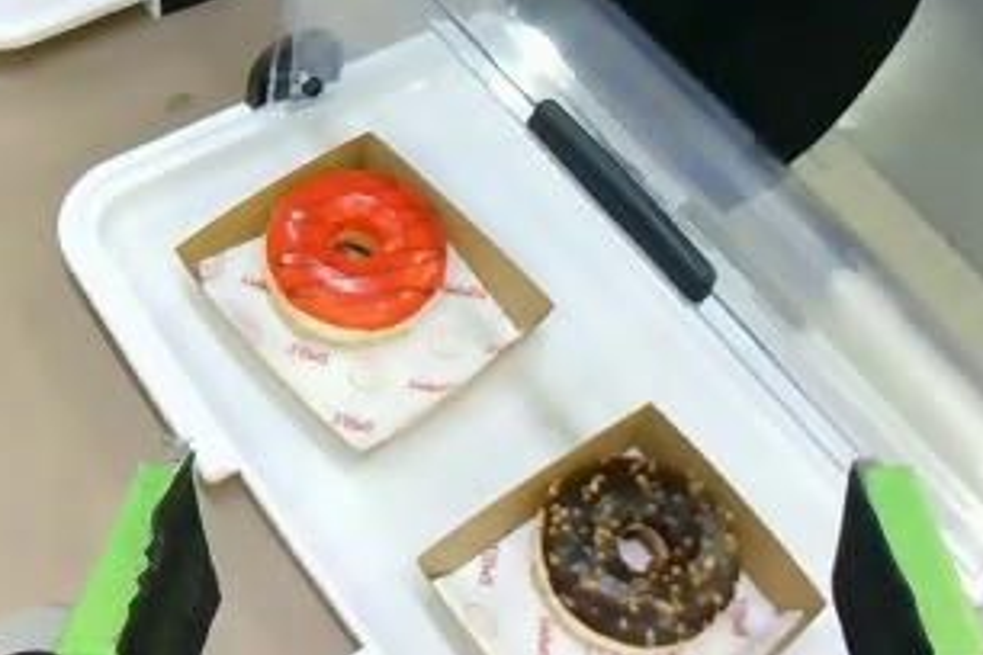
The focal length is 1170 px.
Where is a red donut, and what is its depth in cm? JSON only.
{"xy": [358, 248], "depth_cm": 56.9}
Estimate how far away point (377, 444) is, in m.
0.52
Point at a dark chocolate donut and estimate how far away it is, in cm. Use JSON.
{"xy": [621, 512], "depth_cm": 50.6}
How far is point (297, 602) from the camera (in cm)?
48.5
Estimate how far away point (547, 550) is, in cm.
48.9
